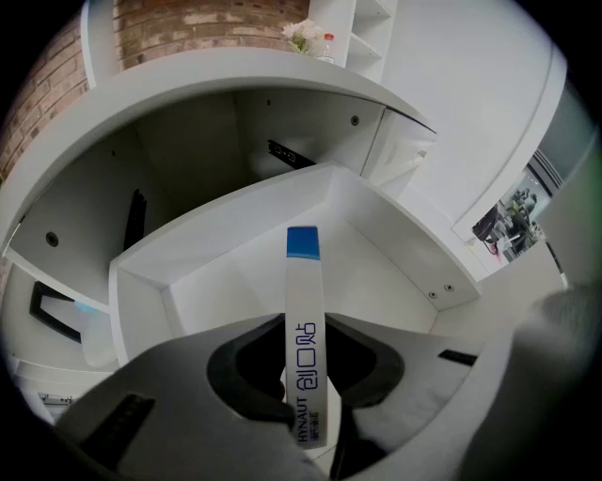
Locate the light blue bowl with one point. Not in this picture
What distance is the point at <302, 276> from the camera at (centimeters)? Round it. Around 9 cm
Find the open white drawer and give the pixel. <217, 221>
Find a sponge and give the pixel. Sponge not visible
